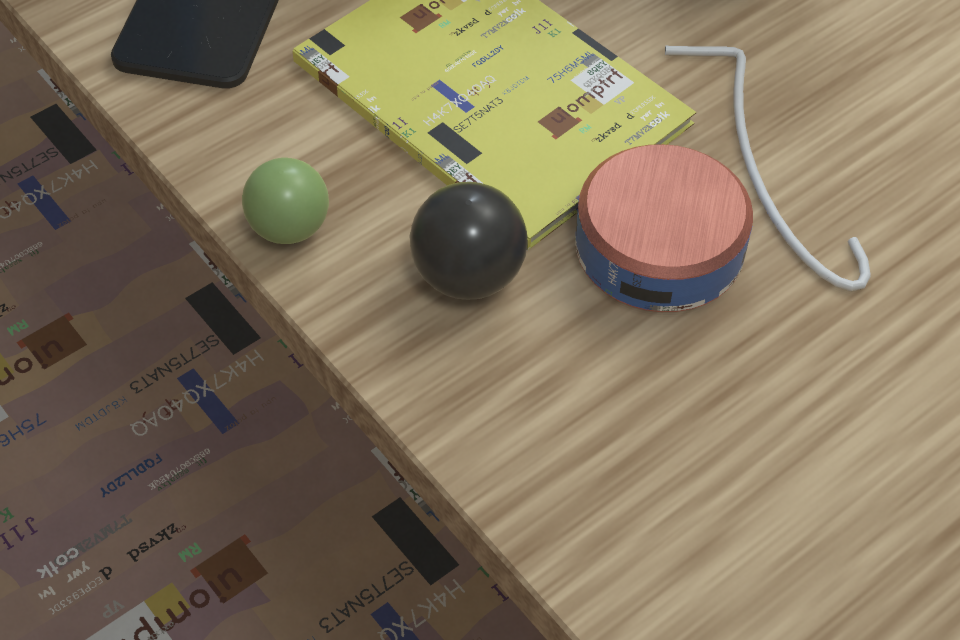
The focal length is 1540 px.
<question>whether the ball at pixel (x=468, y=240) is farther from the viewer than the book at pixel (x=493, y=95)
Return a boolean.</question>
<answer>False</answer>
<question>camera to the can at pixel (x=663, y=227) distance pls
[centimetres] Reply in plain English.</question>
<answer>The distance from the camera to the can at pixel (x=663, y=227) comes out to 73.8cm.</answer>
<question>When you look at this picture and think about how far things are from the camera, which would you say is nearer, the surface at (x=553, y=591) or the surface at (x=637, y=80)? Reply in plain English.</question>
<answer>Out of the surface at (x=553, y=591) and the surface at (x=637, y=80), closest to the camera is the surface at (x=553, y=591).</answer>
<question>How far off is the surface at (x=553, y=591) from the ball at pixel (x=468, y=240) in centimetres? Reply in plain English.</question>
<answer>Measured point to point, the ball at pixel (x=468, y=240) and the surface at (x=553, y=591) are 16.5cm apart.</answer>
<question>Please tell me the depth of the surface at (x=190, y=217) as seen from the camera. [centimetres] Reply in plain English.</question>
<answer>The depth of the surface at (x=190, y=217) is 79.4cm.</answer>
